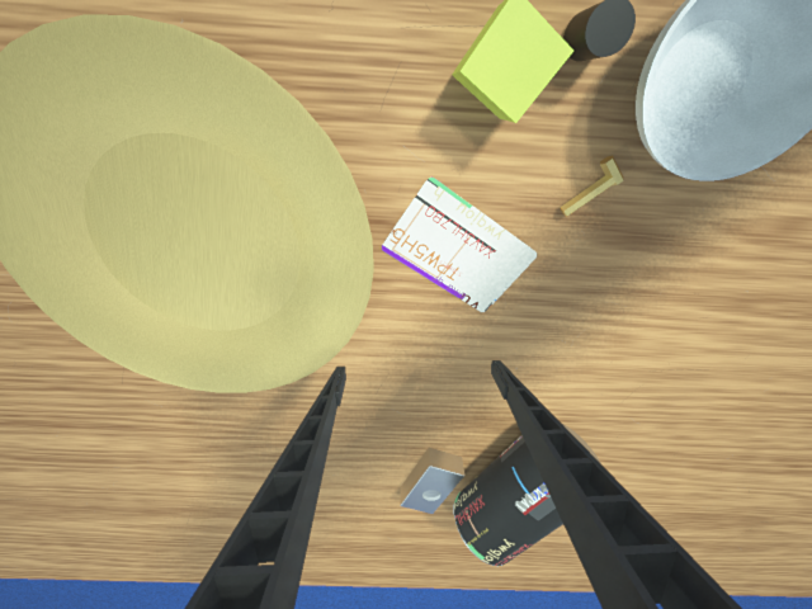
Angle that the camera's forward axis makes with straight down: 31 degrees
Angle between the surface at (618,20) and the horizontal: 0 degrees
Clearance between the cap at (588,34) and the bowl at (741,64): 1.1 centimeters
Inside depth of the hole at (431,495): 0.3 centimeters
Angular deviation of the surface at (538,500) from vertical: 55 degrees
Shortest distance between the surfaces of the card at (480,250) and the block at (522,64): 4.4 centimeters
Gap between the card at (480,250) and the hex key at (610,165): 2.7 centimeters
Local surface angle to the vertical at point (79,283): 74 degrees
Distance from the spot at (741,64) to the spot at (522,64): 11.9 centimeters
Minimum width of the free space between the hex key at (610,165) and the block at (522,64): 6.0 centimeters
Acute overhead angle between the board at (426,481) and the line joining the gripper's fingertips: 66 degrees
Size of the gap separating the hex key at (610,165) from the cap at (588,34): 5.0 centimeters
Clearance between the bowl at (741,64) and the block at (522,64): 3.5 centimeters
